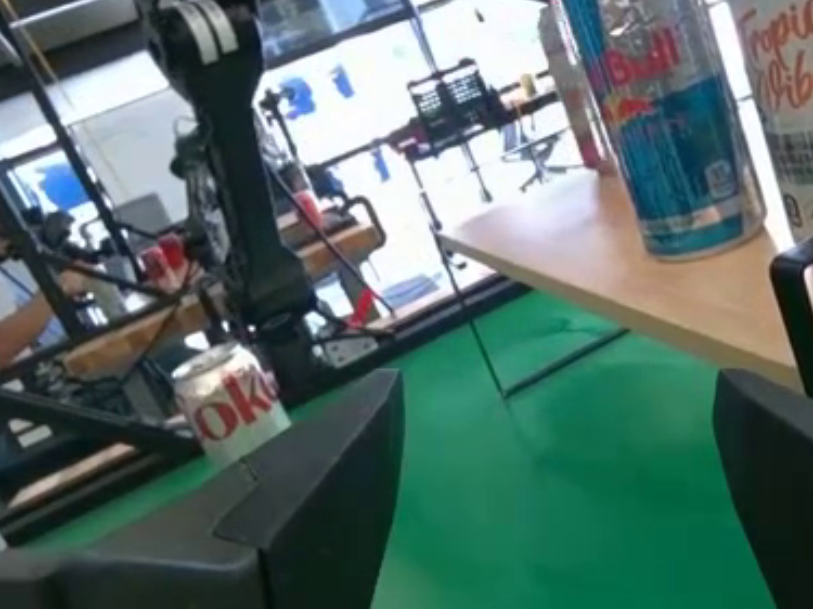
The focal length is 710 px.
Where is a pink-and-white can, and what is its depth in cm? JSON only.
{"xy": [226, 391], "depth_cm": 56.4}
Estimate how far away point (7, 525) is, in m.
0.743
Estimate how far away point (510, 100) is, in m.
3.318
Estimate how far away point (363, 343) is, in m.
0.829
